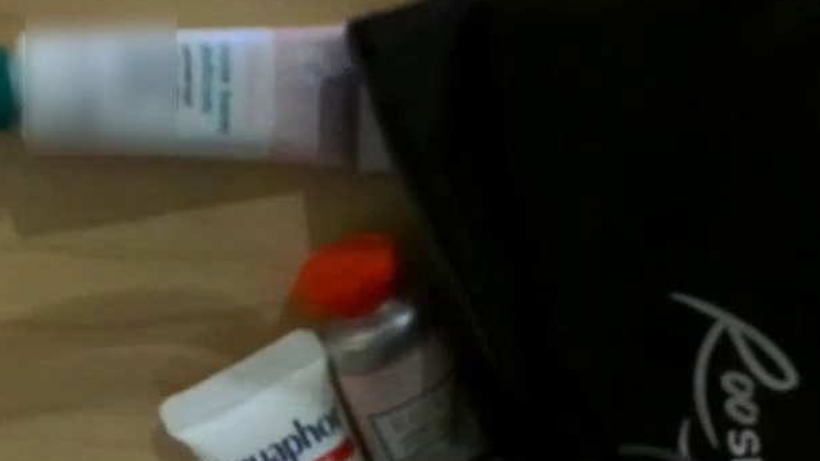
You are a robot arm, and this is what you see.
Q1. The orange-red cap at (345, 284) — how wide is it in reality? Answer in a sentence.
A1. The orange-red cap at (345, 284) is roughly 0.017 meters across.

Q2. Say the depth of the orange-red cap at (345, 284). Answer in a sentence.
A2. The range from the camera to the orange-red cap at (345, 284) is 0.165 meters.

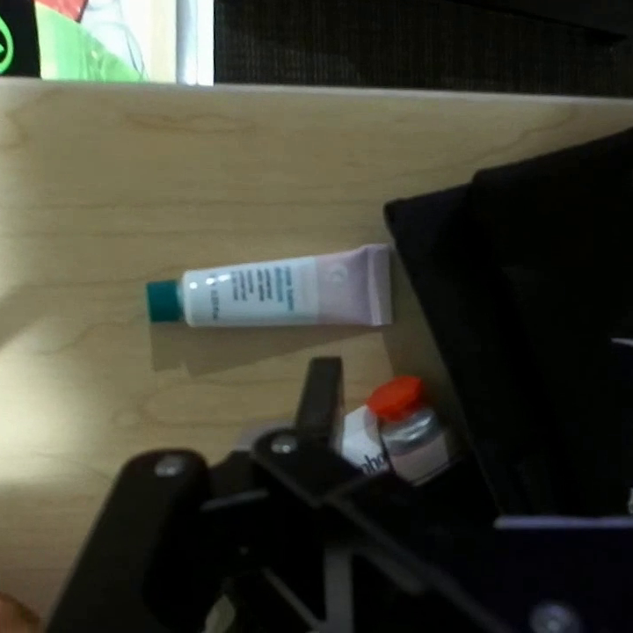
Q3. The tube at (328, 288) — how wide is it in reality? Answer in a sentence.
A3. The tube at (328, 288) is roughly 0.018 meters across.

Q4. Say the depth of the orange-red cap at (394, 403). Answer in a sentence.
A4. The range from the camera to the orange-red cap at (394, 403) is 0.187 meters.

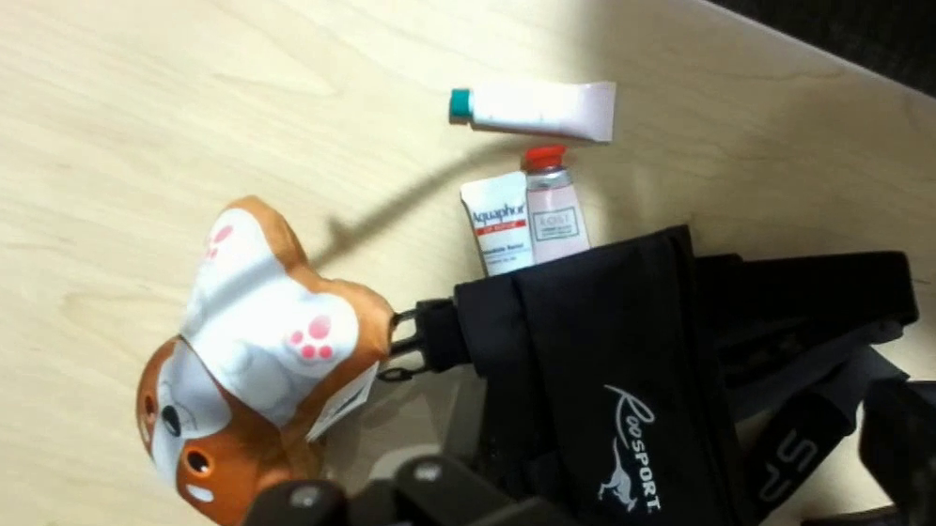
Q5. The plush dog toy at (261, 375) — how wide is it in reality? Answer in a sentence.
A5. The plush dog toy at (261, 375) is roughly 0.071 meters across.

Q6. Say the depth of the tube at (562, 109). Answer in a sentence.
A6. The range from the camera to the tube at (562, 109) is 0.288 meters.

